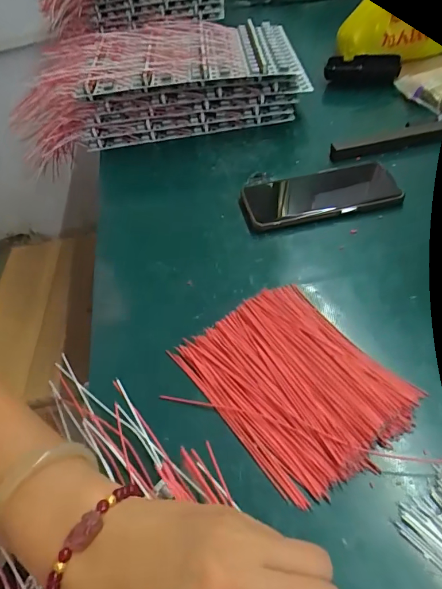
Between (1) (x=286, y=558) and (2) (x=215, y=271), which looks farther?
(2) (x=215, y=271)

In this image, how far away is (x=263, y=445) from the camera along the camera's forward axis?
0.936 ft

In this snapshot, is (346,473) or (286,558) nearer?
(286,558)

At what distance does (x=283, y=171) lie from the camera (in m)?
0.511

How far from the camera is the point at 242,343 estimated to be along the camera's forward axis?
1.079 feet

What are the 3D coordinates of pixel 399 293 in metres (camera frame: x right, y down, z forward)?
(0.155, -0.001, 0.367)

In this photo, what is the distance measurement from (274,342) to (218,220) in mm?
191

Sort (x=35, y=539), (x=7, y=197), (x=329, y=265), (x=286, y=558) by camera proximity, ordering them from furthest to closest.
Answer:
(x=7, y=197)
(x=329, y=265)
(x=35, y=539)
(x=286, y=558)

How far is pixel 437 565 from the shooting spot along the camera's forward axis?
23.1cm

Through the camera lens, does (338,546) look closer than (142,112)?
Yes

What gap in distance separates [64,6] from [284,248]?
2.657 feet

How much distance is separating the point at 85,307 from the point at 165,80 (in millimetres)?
362

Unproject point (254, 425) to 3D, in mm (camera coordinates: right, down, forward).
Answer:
(23, 91, 292)

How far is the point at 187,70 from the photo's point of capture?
54.3cm

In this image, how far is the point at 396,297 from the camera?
14.37 inches

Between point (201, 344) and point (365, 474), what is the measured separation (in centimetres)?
14.8

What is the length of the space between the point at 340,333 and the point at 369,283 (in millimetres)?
68

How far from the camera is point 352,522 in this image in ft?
0.830

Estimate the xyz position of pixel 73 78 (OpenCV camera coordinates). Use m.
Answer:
(-0.200, -0.291, 0.570)

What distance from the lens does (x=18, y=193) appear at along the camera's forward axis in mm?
1402

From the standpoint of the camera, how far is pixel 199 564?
6.54 inches

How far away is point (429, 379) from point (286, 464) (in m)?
0.125

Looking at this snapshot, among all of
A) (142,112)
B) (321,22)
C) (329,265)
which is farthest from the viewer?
(321,22)
